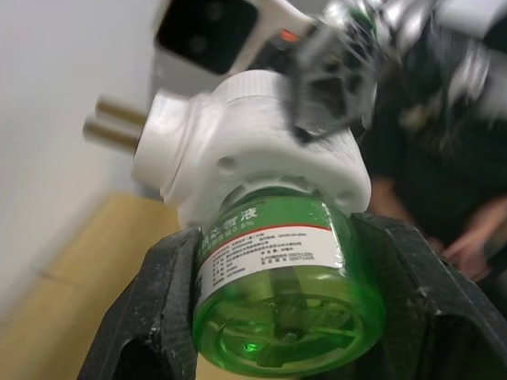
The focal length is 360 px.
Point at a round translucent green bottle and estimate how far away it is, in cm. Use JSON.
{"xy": [290, 306], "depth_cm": 7.4}
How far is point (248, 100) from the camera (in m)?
0.10
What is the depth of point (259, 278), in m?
0.07
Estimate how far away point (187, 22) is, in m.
0.17
